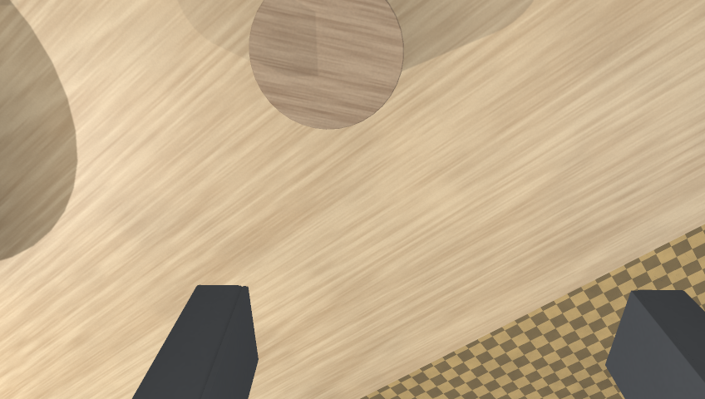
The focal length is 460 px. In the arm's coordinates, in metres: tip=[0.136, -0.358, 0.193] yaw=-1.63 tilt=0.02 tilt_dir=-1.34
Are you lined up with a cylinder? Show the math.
Cylinder: pixel (327, 58)
Where the gripper would land: (388, 113)
Offset right in the image ≈ -0.024 m
Offset up in the image ≈ 0.032 m
Image right, in the arm's axes = (cos(yaw), sin(yaw)) = (cos(-1.63), sin(-1.63)) = (-0.059, -0.998)
Image up, in the arm's axes = (-sin(yaw), cos(yaw)) = (0.998, -0.059)
Move = offset right * image right + offset up * image up = -0.024 * (-0.059, -0.998) + 0.032 * (0.998, -0.059) = (0.033, 0.022) m
New position = tip + move = (0.136, -0.358) + (0.033, 0.022) = (0.169, -0.336) m
Length of the move = sqrt(0.033^2 + 0.022^2) = 0.040 m
Lined up (within 0.02 m)? 0.040 >= 0.02, so no
